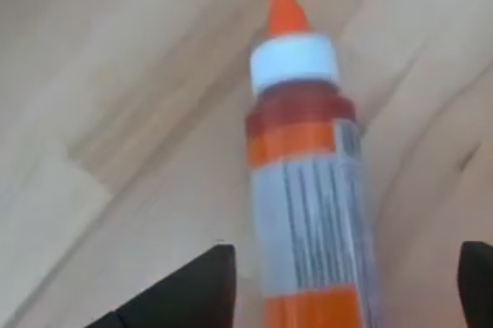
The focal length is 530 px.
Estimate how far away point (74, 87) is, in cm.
17.8
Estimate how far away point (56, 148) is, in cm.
17.4
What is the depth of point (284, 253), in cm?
14.2
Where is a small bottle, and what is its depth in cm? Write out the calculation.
Location: (300, 125)
Edges: (253, 181), (360, 168)
Size in the image = √((360 − 253)² + (181 − 168)²) = 108 px
Real size ≈ 3.0 cm
Depth = focal length × real size / size in the image = 530 × 3.0 / 108 = 14.7 cm
